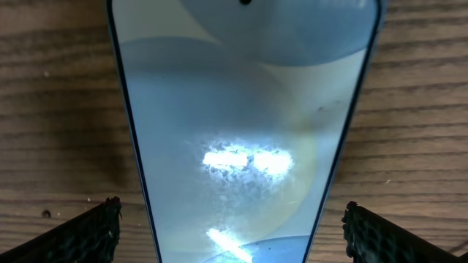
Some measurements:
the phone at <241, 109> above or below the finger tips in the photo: Above.
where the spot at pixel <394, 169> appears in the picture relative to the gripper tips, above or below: Above.
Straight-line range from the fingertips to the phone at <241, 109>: 1.7 inches.
